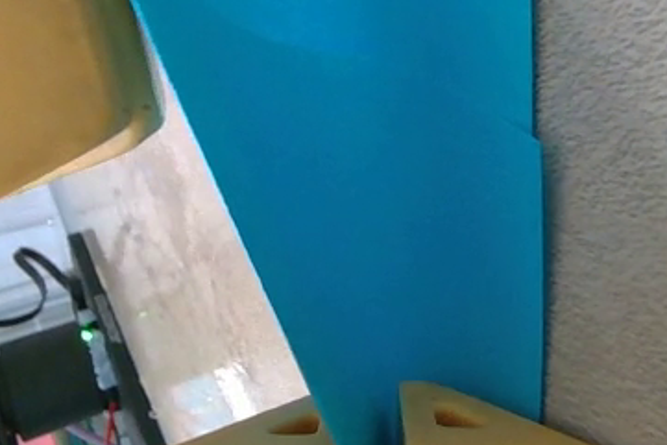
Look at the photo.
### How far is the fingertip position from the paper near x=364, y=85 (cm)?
4.8

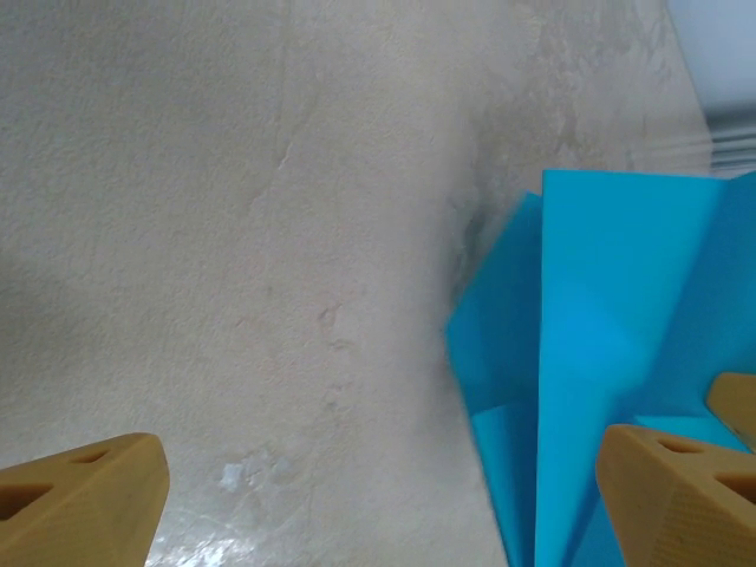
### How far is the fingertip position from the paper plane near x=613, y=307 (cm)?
14.0

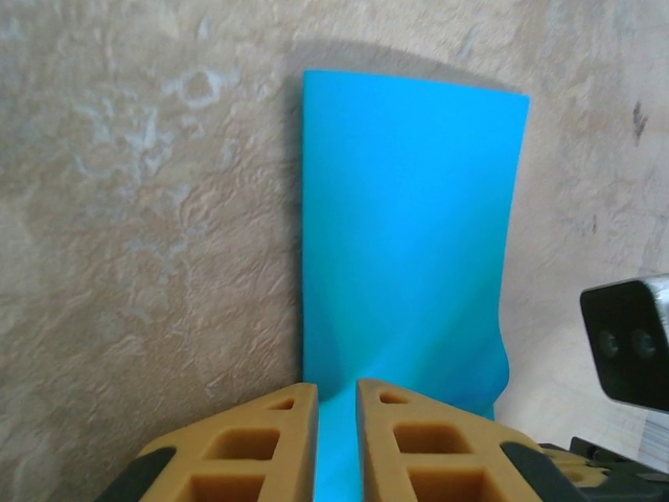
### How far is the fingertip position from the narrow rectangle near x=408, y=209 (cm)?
5.0

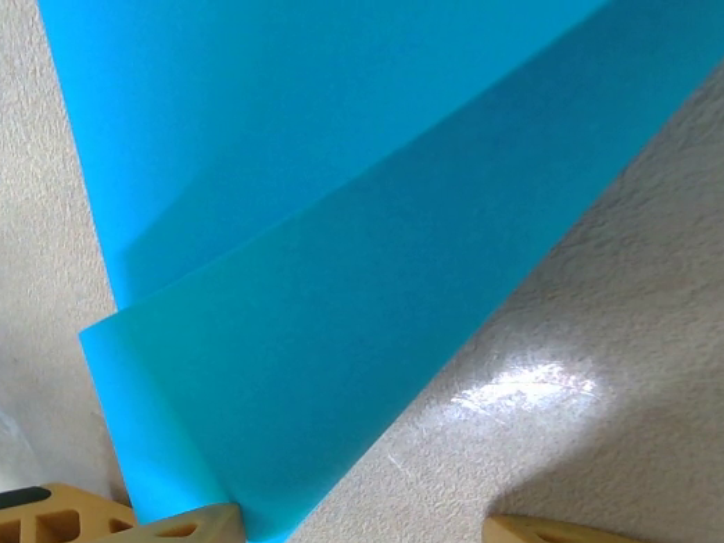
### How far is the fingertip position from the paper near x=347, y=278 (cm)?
4.7

